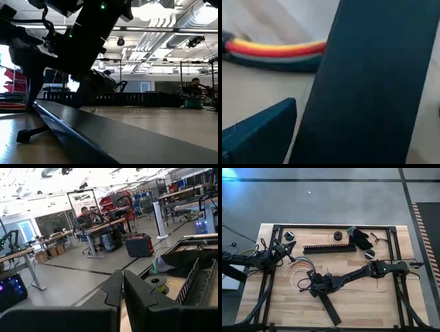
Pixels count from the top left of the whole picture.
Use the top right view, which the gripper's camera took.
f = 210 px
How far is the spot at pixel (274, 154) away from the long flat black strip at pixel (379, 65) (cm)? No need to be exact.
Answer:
I'd say 6 cm.
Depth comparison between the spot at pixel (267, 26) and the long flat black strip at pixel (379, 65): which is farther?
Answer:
The spot at pixel (267, 26) is farther.
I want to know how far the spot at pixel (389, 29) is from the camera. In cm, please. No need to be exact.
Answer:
It's roughly 9 cm from the lens.
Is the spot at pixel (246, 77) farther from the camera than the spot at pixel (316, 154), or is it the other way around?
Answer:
My answer is the spot at pixel (246, 77).
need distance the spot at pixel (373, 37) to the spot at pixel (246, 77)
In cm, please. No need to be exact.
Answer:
8 cm or so.
